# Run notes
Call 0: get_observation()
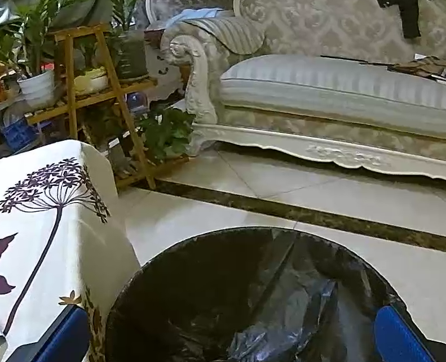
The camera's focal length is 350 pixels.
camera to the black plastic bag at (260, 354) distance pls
34 cm
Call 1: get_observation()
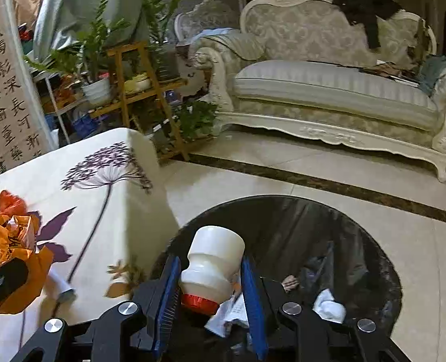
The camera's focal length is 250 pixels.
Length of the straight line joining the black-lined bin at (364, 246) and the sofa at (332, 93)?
118 cm
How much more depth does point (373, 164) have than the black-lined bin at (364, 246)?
104 cm
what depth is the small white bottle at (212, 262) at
11 cm
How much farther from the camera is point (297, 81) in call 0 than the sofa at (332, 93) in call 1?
22 cm
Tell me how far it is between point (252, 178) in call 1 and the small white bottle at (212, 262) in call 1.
123 cm
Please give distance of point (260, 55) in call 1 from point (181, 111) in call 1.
79 cm
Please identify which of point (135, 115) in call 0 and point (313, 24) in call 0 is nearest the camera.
Point (135, 115) in call 0
